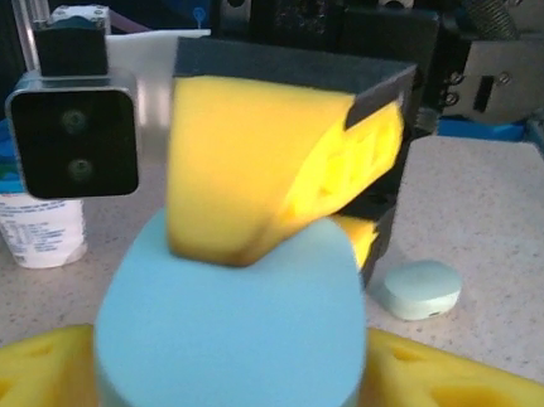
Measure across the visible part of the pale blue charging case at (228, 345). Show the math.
Actual size ≈ 3.6 cm
Opposite edges: (95, 345), (364, 345)
Apparent size = 364 - 95 = 269 px
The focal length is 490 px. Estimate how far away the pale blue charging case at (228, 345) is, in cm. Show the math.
Depth = focal length × actual size / apparent size = 490 × 3.6 / 269 = 6.6 cm
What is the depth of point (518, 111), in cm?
20.5
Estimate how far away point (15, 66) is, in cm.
78.0
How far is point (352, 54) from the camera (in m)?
0.133
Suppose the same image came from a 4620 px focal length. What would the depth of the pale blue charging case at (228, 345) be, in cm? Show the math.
Depth = focal length × actual size / apparent size = 4620 × 3.6 / 269 = 61.8 cm
